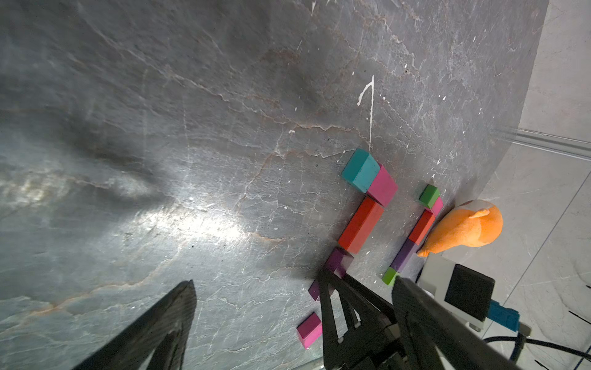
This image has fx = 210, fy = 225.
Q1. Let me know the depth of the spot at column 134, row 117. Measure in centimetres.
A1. 9.1 cm

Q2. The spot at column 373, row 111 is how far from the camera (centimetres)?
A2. 18.6 cm

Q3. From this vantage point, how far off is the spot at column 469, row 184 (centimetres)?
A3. 52.3 cm

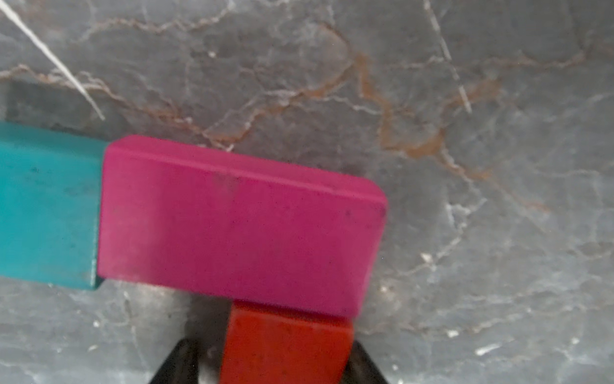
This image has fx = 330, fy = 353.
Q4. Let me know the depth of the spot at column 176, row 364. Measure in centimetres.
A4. 8.4 cm

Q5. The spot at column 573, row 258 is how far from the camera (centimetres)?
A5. 10.1 cm

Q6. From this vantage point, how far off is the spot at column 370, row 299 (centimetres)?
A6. 9.8 cm

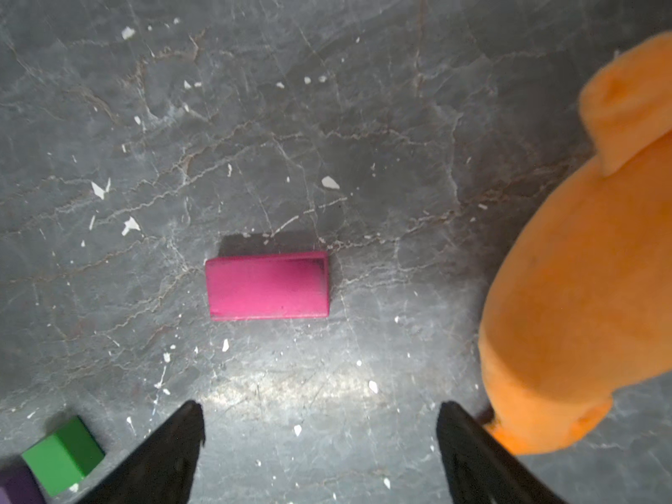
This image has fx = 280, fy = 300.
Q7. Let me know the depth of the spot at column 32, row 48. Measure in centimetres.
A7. 14.1 cm

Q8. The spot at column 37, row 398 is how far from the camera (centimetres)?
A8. 17.1 cm

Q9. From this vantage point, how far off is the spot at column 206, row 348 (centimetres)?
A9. 15.9 cm

